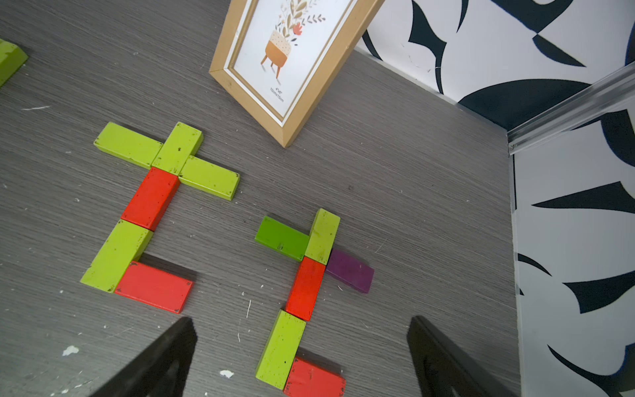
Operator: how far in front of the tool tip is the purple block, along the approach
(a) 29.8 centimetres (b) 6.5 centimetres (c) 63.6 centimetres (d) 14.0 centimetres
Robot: (d) 14.0 centimetres
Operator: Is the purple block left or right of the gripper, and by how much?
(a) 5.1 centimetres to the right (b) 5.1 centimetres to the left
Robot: (a) 5.1 centimetres to the right
